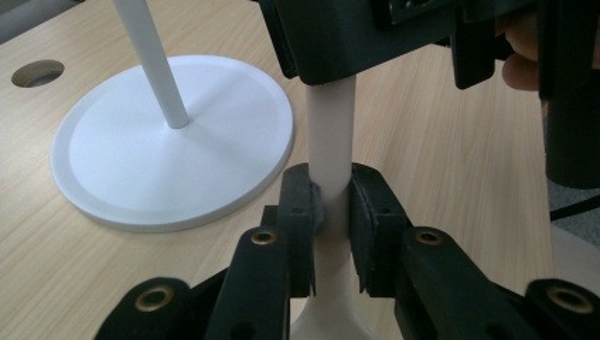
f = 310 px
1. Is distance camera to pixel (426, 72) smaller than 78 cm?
yes
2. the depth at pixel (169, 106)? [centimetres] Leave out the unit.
25.8
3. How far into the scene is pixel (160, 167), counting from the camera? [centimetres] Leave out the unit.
25.0
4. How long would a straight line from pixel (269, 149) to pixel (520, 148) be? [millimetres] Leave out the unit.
235
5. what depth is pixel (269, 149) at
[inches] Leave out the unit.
10.4
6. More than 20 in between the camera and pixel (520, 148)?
no
